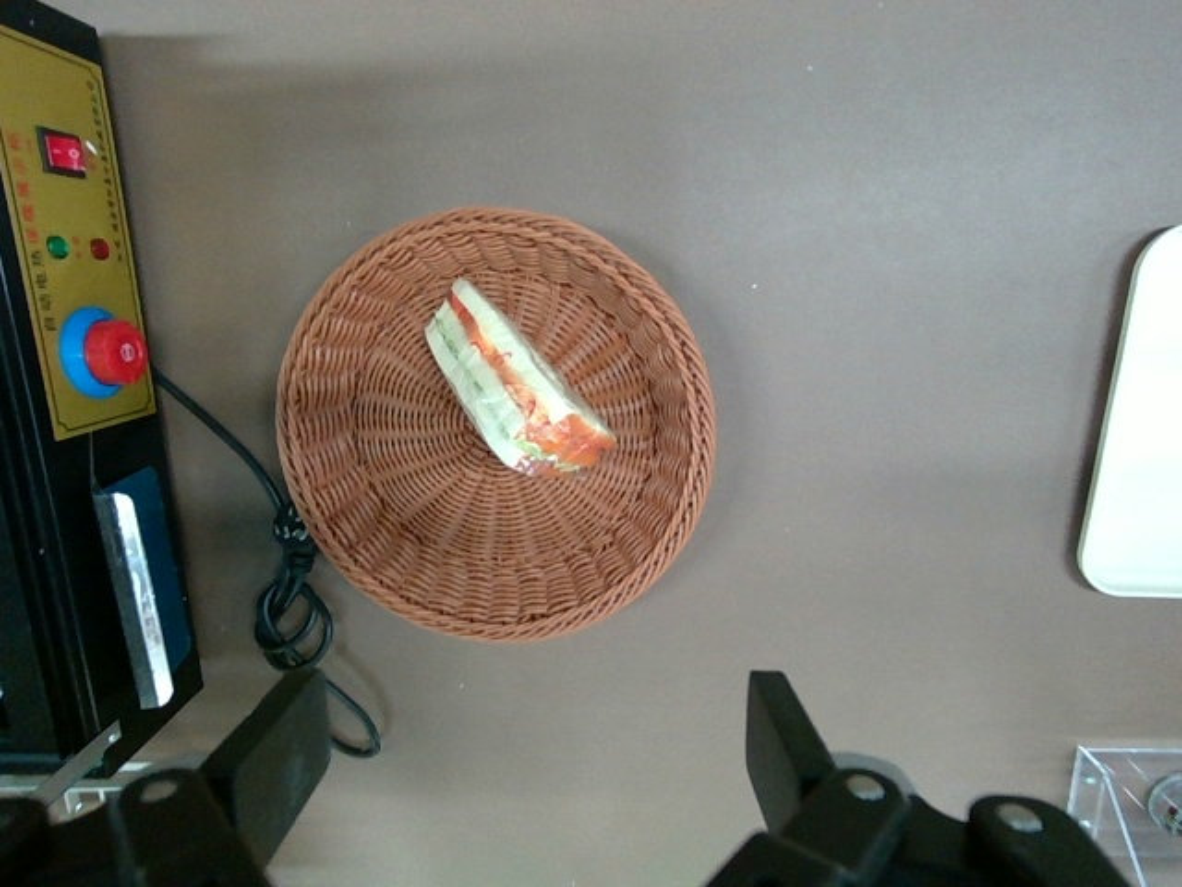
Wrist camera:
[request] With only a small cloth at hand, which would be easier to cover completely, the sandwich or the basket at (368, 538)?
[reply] the sandwich
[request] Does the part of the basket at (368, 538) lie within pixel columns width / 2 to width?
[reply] no
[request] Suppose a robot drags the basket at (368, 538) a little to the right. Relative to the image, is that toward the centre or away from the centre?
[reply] toward the centre
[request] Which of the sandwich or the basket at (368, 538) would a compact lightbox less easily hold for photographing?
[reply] the basket
